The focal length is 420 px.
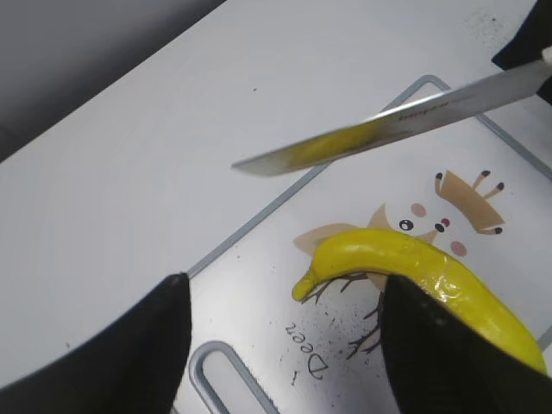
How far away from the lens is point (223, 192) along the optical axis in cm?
38.3

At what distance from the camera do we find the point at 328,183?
0.37 metres

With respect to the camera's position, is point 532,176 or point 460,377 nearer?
point 460,377

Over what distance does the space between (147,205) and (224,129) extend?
0.329ft

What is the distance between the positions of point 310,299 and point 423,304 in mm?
251

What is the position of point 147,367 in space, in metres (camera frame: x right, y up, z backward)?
(-0.027, -0.036, -0.088)

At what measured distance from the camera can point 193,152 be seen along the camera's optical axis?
15.72 inches

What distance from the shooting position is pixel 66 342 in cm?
35.4

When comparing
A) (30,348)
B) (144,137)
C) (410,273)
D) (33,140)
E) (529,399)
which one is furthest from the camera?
(33,140)

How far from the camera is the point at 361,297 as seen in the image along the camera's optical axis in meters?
0.34

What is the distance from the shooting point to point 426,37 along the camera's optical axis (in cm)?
41.4

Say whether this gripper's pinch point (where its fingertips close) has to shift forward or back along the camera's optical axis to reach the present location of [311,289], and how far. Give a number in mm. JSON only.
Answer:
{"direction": "forward", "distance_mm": 219}

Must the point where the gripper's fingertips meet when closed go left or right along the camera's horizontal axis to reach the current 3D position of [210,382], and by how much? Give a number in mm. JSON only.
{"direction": "left", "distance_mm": 55}

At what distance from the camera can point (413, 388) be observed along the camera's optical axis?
9.6 cm

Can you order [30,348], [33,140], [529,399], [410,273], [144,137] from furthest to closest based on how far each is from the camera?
[33,140] > [144,137] > [30,348] > [410,273] > [529,399]

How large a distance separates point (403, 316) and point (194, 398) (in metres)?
0.28

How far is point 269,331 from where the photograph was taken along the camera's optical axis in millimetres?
338

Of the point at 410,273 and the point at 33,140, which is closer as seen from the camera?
the point at 410,273

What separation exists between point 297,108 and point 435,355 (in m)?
0.34

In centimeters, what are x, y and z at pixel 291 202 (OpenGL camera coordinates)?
(1.1, -0.7, -37.1)

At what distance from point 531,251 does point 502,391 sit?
0.32 meters

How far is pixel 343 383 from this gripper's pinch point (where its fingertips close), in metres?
0.23

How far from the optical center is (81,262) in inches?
14.78

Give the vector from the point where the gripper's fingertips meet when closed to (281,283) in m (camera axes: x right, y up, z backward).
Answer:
(0.000, -0.041, -0.229)

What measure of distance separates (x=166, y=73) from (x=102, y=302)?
8.96 inches

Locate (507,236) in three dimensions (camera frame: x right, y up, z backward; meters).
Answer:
(0.185, -0.034, -0.345)

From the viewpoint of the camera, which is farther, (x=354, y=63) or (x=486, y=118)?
(x=354, y=63)
